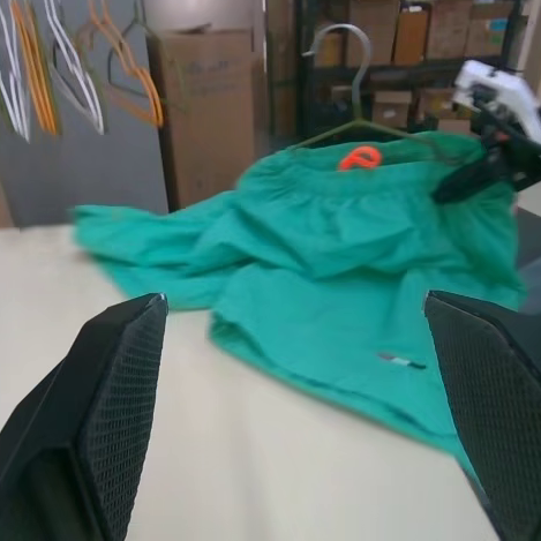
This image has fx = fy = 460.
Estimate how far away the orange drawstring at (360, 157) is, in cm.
44.8
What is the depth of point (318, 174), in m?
0.460
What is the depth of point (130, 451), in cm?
7.6
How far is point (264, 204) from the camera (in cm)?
46.6
